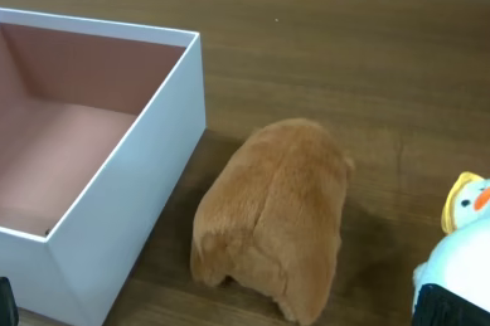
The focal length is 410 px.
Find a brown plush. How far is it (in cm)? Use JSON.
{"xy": [266, 238], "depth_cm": 19.6}
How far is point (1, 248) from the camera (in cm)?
18.5
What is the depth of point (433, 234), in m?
0.274
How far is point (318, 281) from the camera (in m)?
0.208
